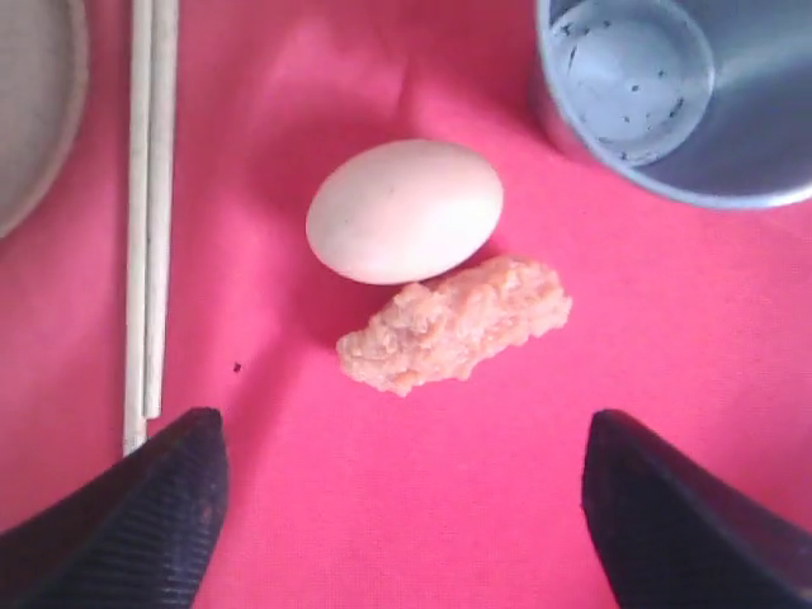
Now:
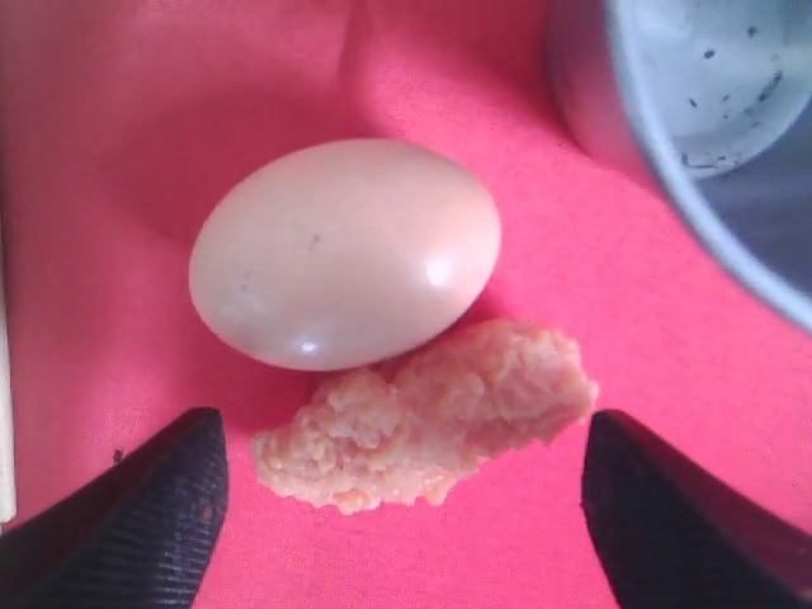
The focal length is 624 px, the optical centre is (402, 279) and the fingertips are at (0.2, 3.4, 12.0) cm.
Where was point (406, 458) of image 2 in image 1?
[445, 339]
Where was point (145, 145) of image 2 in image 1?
[272, 152]
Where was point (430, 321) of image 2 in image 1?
[460, 251]
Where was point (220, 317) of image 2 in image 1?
[325, 246]
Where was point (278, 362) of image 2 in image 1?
[361, 278]
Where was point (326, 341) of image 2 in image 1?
[394, 263]
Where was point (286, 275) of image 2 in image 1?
[371, 215]
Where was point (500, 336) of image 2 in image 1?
[504, 262]
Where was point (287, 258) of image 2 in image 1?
[373, 204]
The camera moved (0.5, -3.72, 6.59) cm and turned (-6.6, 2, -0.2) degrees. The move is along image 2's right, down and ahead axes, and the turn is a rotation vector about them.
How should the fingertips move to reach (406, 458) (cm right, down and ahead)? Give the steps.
Match in image 1: (445, 339)
Lens distortion: small
With the camera's turn undone = (445, 339) rotated by (6.6, -2, 0.2) degrees = (423, 267)
Shift in y = 267 - 458 = -191 px
Pixels from centre = 267 - 279 = -12 px
Depth = (focal length × move down - pixels from centre × move ahead) / shift = (624 × (-3.72) - (-12) × 6.59) / (-191) = (-2321.28 - (-79.08)) / (-191) = -2242.2 / (-191) = 11.7 cm
Right of the camera = (x - centre x) × depth / focal length = (406 - 402) × 11.7 / 624 = 0.1 cm
Down from the camera = (y - centre y) × depth / focal length = (458 - 279) × 11.7 / 624 = 3.4 cm
Offset = (right, down, depth) - fingertips = (0.1, 3.4, 11.7) - (0.2, 3.4, 12.0) = (-0.1, 0.0, -0.3) cm
Between the fingers? yes
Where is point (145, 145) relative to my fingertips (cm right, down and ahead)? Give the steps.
Match in image 1: (272, 152)
Lens distortion: small
With the camera's turn undone = (272, 152) rotated by (6.6, -2, 0.2) degrees = (245, 73)
Shift in x = 245 - 145 = 100 px
Pixels from centre = 245 - 402 = -157 px
Depth = (focal length × move right - pixels from centre × move ahead) / shift = (624 × 0.5 - (-157) × 6.59) / 100 = (312 - (-1034.63)) / 100 = 1346.63 / 100 = 13.5 cm
Right of the camera = (x - centre x) × depth / focal length = (145 - 402) × 13.5 / 624 = -5.6 cm
Down from the camera = (y - centre y) × depth / focal length = (145 - 279) × 13.5 / 624 = -2.9 cm
Offset = (right, down, depth) - fingertips = (-5.6, -2.9, 13.5) - (0.2, 3.4, 12.0) = (-5.8, -6.3, 1.5) cm
Between the fingers? no
